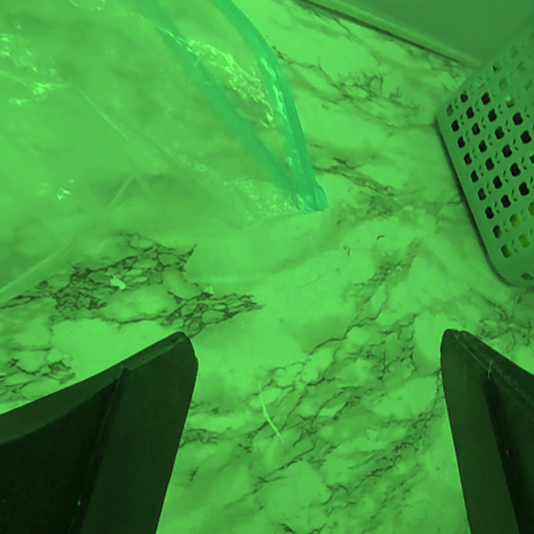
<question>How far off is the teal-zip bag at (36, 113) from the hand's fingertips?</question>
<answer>Around 14.2 cm</answer>
